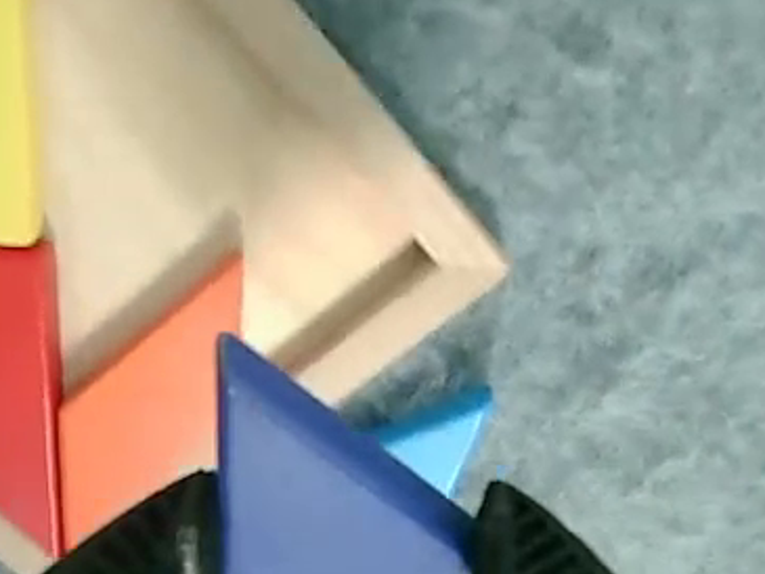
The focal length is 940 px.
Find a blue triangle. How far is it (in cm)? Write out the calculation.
Pixel: (342, 541)
Endpoints: (223, 525), (471, 523)
Apparent size = √((471 - 223)² + (525 - 523)²) = 248 px
Actual size ≈ 3.1 cm
Depth = focal length × actual size / apparent size = 940 × 3.1 / 248 = 11.8 cm
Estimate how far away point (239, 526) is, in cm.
11.4
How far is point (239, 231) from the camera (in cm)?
17.7
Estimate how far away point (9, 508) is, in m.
0.19
